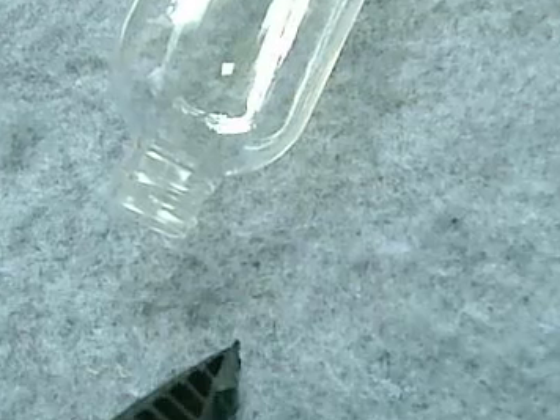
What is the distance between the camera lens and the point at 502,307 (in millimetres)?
137

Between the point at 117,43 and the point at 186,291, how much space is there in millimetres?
70

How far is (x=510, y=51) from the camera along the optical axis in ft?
0.51

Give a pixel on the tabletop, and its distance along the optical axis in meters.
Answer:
(510, 172), 0.146 meters

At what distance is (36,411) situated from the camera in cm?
15.7

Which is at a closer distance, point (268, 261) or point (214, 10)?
point (268, 261)

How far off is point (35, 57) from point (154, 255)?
6.9 cm

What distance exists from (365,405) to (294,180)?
0.168 feet

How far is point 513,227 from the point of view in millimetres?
142

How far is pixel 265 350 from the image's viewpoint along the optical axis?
0.15 m

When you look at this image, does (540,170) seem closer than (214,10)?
Yes

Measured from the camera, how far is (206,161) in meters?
0.17

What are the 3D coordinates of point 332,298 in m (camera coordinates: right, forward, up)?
(0.011, 0.147, -0.018)

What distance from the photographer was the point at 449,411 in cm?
13.3

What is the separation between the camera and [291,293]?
15.0 cm

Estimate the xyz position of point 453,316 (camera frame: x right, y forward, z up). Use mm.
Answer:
(34, 139, -21)

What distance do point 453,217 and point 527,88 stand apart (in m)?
0.03
